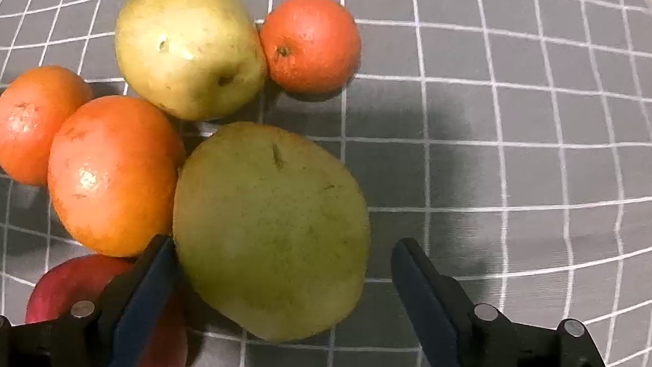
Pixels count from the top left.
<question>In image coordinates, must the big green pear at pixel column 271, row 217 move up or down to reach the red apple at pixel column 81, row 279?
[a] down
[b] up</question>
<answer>a</answer>
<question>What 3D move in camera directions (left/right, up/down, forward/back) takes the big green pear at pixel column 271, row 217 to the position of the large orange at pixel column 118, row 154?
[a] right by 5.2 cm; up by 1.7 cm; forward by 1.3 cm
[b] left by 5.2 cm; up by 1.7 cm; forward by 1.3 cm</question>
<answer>b</answer>
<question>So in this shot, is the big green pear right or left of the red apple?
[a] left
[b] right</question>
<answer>b</answer>
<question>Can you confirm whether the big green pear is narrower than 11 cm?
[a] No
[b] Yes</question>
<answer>b</answer>
